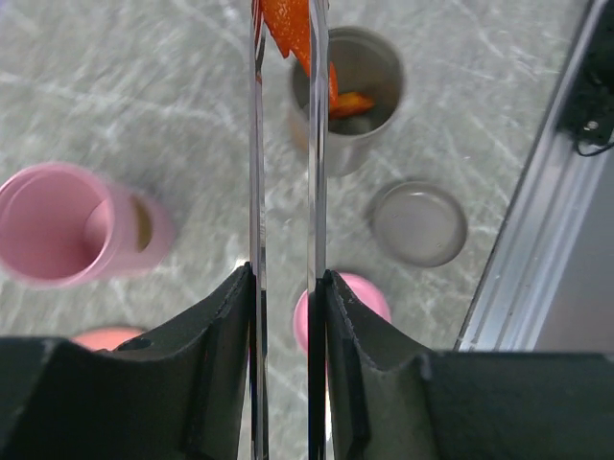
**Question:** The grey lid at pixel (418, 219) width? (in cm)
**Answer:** It's about 12.1 centimetres across.

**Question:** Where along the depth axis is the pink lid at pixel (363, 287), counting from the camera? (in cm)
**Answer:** About 44.9 centimetres.

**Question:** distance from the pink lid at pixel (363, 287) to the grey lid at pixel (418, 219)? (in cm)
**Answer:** Approximately 11.5 centimetres.

